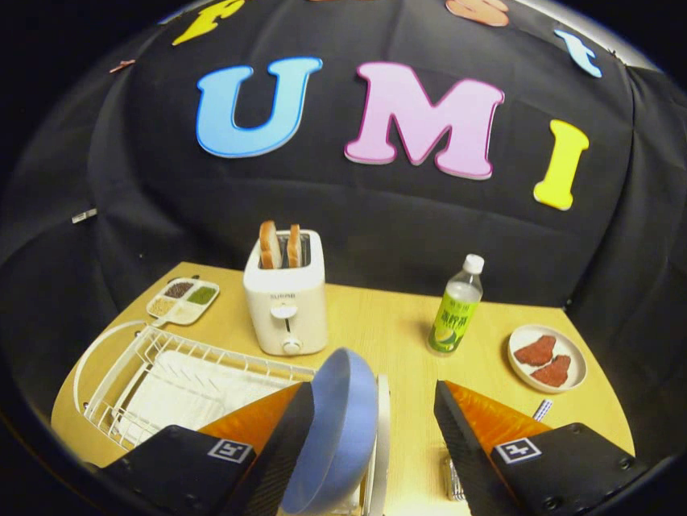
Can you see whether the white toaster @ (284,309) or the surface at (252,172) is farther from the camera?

the surface at (252,172)

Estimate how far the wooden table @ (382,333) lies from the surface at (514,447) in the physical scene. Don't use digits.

forty-two centimetres

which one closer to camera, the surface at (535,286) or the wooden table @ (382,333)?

the wooden table @ (382,333)

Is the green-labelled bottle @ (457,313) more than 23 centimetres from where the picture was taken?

yes

